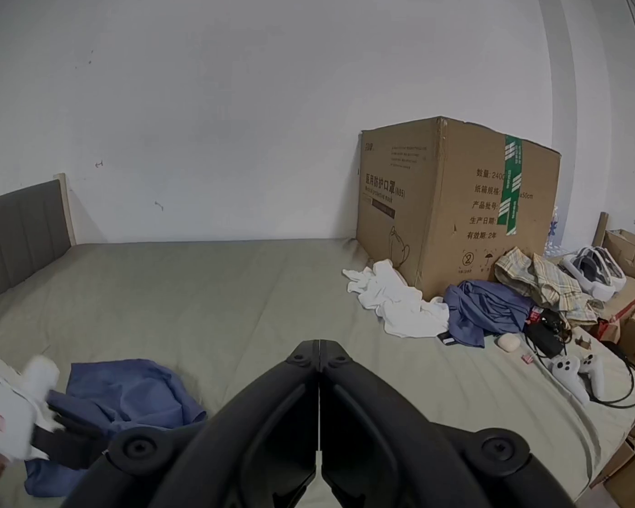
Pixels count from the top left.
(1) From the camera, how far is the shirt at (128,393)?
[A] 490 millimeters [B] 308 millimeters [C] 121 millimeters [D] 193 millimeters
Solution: [B] 308 millimeters
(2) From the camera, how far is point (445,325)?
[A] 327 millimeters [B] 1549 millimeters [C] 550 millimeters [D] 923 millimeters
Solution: [C] 550 millimeters
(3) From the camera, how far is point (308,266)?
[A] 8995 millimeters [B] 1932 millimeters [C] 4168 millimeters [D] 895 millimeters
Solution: [D] 895 millimeters
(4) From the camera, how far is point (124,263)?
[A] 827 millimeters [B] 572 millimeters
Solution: [A] 827 millimeters
